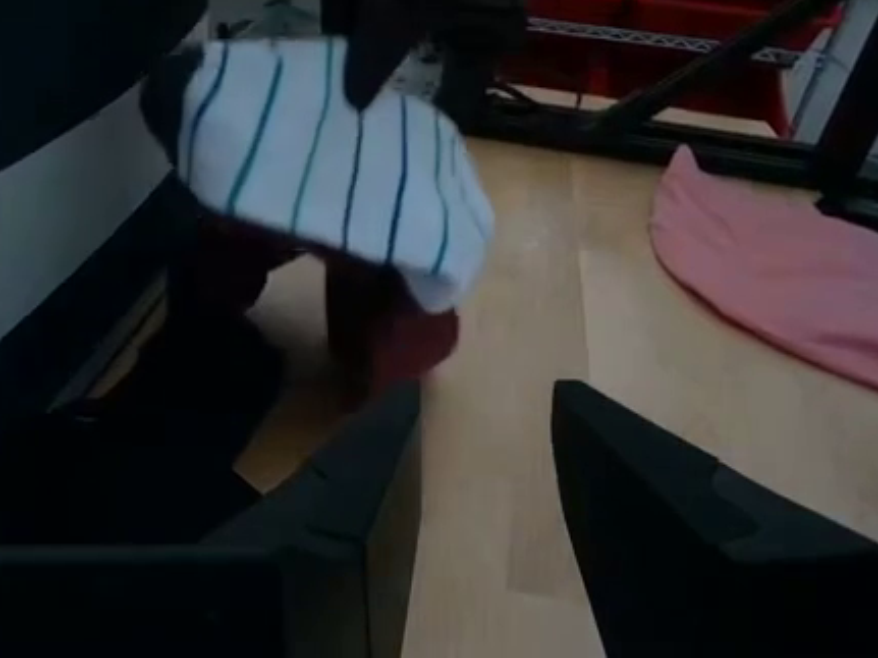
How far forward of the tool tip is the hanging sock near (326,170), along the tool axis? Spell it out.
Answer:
one hundred thirty-three millimetres
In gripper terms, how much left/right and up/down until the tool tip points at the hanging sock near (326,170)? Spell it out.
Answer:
left by forty-seven millimetres, then up by nineteen millimetres
